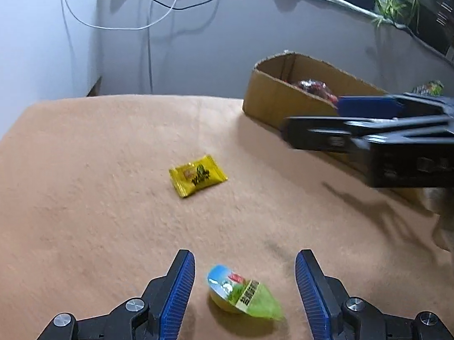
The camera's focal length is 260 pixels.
the yellow packet seen at x=202, y=173 longest dimension = 0.044 m
width of the yellow packet seen at x=202, y=173 in scene = 0.025 m
depth reading for the green packet seen at x=234, y=293 = 0.134 m
distance camera to the yellow packet seen at x=202, y=173 = 0.214 m
